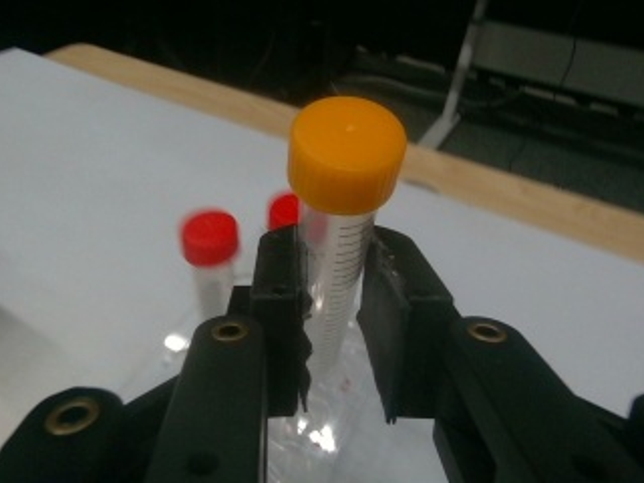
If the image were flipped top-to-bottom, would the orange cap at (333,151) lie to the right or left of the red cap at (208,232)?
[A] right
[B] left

[A] right

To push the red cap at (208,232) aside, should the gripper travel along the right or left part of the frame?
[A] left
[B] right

[A] left

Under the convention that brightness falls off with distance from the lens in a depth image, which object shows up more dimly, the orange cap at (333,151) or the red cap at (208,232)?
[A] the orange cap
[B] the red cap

[B] the red cap

